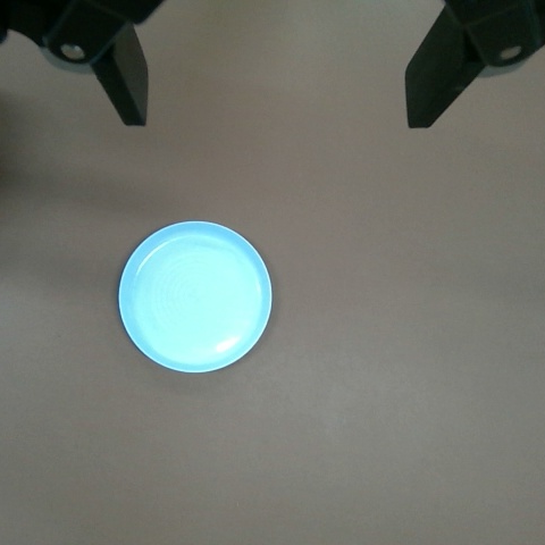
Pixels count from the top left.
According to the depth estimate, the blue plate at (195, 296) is 55 cm from the camera.
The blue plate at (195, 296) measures 19 cm across.
